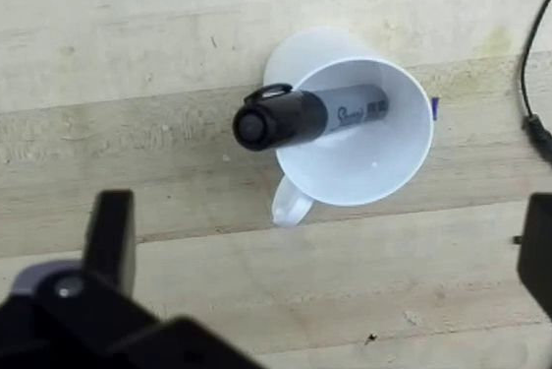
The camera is 39 cm above the table.
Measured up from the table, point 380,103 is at 5 cm.
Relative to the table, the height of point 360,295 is 0 cm.
